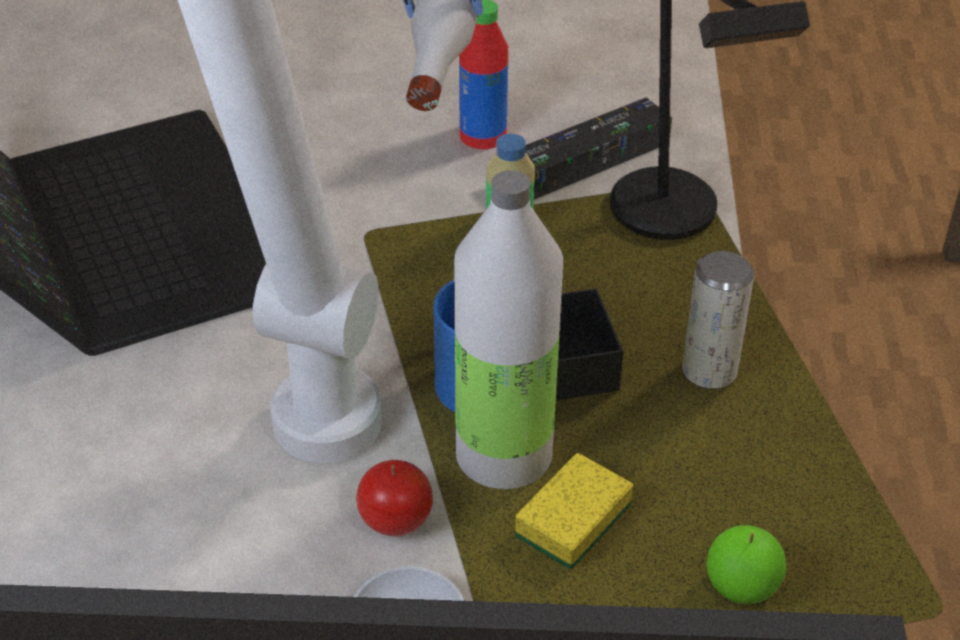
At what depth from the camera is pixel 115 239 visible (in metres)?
1.584

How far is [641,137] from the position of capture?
5.571 ft

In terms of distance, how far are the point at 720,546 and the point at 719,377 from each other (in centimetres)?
23.2

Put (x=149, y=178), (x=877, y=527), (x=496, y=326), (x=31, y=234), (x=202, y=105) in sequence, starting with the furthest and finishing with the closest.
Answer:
(x=202, y=105)
(x=149, y=178)
(x=31, y=234)
(x=877, y=527)
(x=496, y=326)

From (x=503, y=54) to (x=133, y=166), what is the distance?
427mm

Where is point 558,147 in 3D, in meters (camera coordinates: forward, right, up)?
(1.664, 0.086, 0.190)

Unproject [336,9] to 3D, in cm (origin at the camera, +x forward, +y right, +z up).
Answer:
(194.2, -18.4, 39.8)

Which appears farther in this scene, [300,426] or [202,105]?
[202,105]

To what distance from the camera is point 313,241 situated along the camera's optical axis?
1.192 m

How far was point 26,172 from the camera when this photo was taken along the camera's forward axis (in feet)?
5.474

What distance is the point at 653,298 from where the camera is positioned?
1.539m

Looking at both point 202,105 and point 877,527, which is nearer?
point 877,527

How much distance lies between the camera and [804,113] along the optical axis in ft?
10.285

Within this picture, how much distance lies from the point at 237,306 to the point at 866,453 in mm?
1291

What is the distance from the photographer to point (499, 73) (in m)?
1.661

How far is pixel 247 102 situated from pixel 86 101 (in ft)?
2.659

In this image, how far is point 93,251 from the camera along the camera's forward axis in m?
1.570
